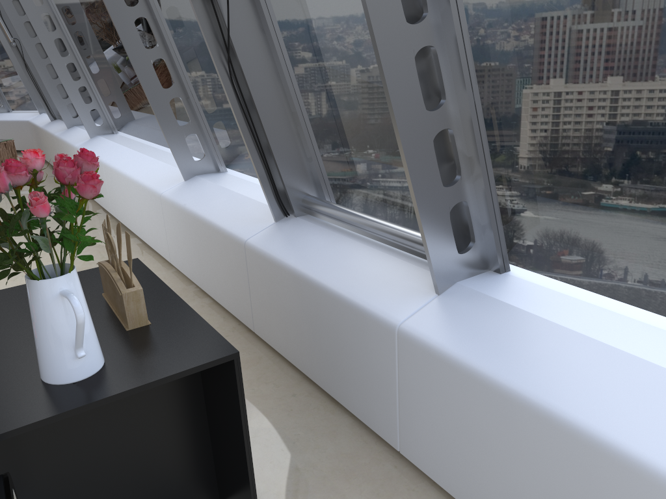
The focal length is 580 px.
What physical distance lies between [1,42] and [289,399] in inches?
411

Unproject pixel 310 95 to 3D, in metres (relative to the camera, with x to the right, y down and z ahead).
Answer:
(-0.11, -0.78, 2.93)

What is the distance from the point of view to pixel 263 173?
126 inches

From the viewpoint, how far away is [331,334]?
8.65ft

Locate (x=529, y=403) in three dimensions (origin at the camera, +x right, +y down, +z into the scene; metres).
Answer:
(0.58, 0.45, 1.70)

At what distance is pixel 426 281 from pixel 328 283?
18.4 inches

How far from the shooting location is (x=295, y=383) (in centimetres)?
301

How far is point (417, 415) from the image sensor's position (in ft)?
7.22

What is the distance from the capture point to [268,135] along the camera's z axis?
308cm

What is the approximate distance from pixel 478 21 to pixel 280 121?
57.8 inches

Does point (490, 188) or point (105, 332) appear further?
point (490, 188)

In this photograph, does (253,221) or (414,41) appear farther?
(253,221)

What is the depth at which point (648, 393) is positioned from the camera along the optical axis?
1588 mm

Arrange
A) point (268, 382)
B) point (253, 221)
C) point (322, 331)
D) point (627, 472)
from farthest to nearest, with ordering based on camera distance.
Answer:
point (253, 221) → point (268, 382) → point (322, 331) → point (627, 472)

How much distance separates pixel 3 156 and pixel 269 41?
28.8 ft

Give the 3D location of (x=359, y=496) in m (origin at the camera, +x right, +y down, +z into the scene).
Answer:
(0.10, 0.96, 2.23)

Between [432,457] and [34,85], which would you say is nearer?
[432,457]

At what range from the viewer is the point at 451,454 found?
2.08m

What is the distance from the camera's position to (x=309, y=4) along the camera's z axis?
2541 mm

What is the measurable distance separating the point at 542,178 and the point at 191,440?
4.89 ft

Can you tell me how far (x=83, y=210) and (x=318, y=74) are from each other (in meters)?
1.66

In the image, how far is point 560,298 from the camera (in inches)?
82.9

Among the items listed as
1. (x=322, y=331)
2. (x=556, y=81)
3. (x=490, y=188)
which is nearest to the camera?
(x=556, y=81)
